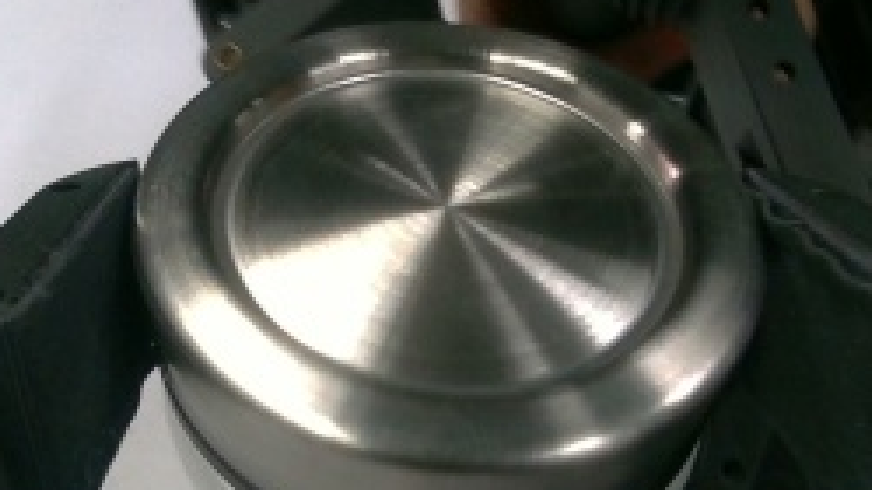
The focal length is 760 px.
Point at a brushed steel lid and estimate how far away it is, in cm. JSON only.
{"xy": [446, 260], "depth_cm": 8.6}
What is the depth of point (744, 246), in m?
0.09
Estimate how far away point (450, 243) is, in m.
0.09
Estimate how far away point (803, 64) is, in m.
0.10
